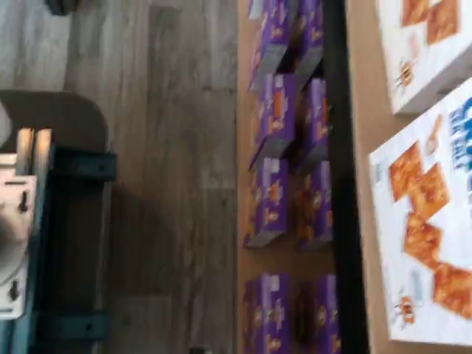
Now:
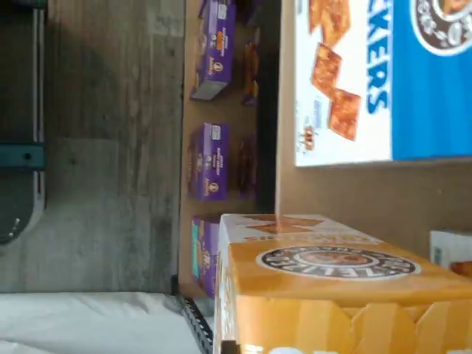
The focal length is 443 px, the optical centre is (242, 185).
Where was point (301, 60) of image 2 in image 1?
[384, 225]
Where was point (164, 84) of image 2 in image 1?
[217, 234]
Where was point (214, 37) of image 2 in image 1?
[269, 190]
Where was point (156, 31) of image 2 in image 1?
[210, 185]
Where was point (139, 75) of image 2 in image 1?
[193, 227]
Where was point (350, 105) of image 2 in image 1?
[462, 282]
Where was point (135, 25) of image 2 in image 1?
[189, 182]
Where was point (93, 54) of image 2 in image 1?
[150, 211]
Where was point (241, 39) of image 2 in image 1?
[290, 187]
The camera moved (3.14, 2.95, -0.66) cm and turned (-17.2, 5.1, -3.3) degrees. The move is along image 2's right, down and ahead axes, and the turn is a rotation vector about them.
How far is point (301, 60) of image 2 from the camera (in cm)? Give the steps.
In image 1: (384, 225)
Lens distortion: small
Corrected for the turn = (384, 225) rotated by (17.2, -5.1, 3.3) degrees = (345, 98)
Shift in x = 345 - 301 = 44 px
Pixels from centre = 345 - 242 = 103 px
Depth = (focal length * move right - pixels from centre * move ahead) / shift = (443 * 3.14 - 103 * (-0.66)) / 44 = (1391.02 - (-67.98)) / 44 = 1459 / 44 = 33.2 cm
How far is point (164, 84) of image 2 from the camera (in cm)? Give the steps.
In image 1: (217, 234)
Lens distortion: small
Corrected for the turn = (217, 234) rotated by (17.2, -5.1, 3.3) degrees = (177, 97)
Shift in x = 177 - 164 = 13 px
Pixels from centre = 177 - 242 = -65 px
Depth = (focal length * move right - pixels from centre * move ahead) / shift = (443 * 3.14 - (-65) * (-0.66)) / 13 = (1391.02 - 42.9) / 13 = 1348.12 / 13 = 103.7 cm
